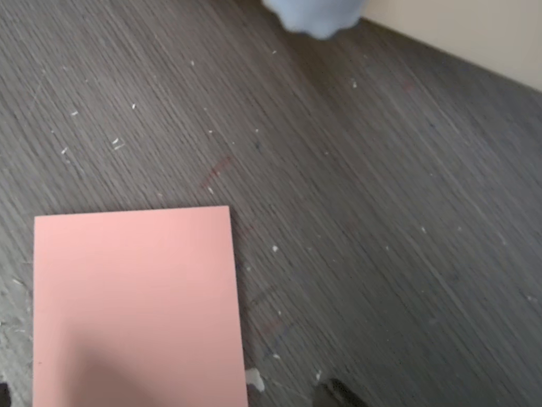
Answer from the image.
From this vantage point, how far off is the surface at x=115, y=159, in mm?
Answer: 137 millimetres.
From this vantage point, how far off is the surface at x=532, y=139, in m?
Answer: 0.205 metres.
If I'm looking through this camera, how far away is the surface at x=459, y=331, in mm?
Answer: 177 millimetres.
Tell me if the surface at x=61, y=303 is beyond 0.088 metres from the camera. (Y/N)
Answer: Y.
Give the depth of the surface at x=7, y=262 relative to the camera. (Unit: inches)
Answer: 4.6 inches.
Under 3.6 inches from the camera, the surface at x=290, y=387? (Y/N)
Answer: N.
